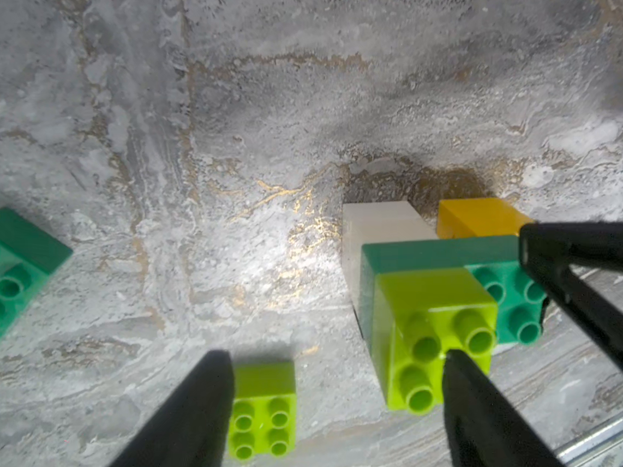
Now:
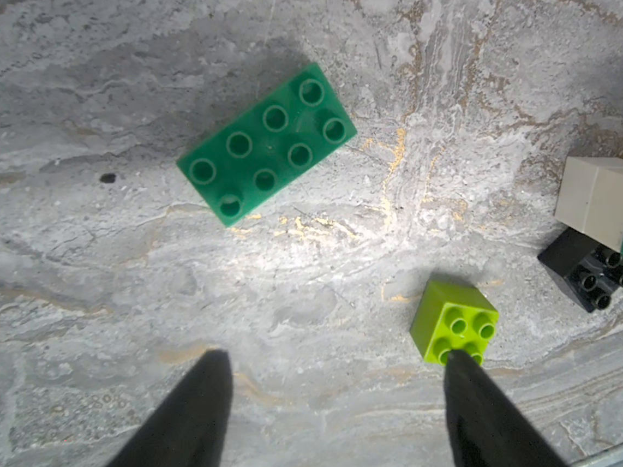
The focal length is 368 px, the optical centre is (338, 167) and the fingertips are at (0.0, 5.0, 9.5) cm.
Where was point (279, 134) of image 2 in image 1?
out of view
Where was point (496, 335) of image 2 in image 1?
[324, 404]
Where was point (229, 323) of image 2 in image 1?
[35, 455]
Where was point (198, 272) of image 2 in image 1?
out of view
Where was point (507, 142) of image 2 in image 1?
[263, 217]
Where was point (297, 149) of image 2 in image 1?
out of view
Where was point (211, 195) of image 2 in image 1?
out of view
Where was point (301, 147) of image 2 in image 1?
out of view
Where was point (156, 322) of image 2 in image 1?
out of view
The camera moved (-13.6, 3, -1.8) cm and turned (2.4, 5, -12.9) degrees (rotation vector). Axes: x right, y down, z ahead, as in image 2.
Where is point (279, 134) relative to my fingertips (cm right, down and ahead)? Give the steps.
Same point in image 1: out of view, so can't triangulate
Depth ≈ 14.0 cm
Right of the camera = (x - centre x) · depth / focal length = (279 - 338) · 14.0 / 368 = -2.2 cm
Down from the camera = (y - centre y) · depth / focal length = (134 - 167) · 14.0 / 368 = -1.3 cm
Offset = (right, down, depth) - fingertips = (-2.2, -1.3, 14.0) - (0.0, 5.0, 9.5) = (-2.2, -6.3, 4.5) cm
Is that point where the fingertips would close? no
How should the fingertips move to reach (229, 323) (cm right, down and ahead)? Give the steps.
Same point in image 1: (35, 455)
Lens distortion: small
Corrected for the turn = (35, 455) rotated by (-2.4, -5, 12.9) degrees = (-103, 419)
Shift in x = -103 - 229 = -332 px
Pixels from centre = -103 - 338 = -441 px
Depth = (focal length · move right - pixels from centre · move ahead) / shift = (368 · (-13.6) - (-441) · (-1.8)) / (-332) = (-5004.8 - 793.8) / (-332) = -5798.6 / (-332) = 17.5 cm
Right of the camera ≈ -5.2 cm
Down from the camera ≈ 6.9 cm
Offset = (right, down, depth) - fingertips = (-5.2, 6.9, 17.5) - (0.0, 5.0, 9.5) = (-5.2, 1.9, 8.0) cm
Is that point where the fingertips would close? no
